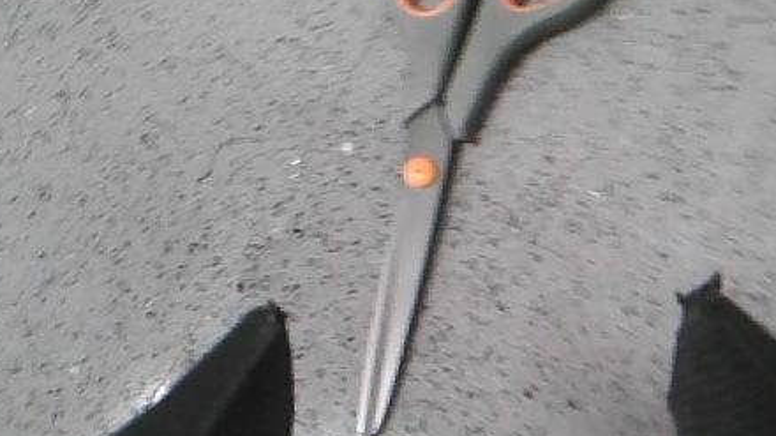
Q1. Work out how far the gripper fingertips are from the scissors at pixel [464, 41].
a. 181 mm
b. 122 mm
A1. a

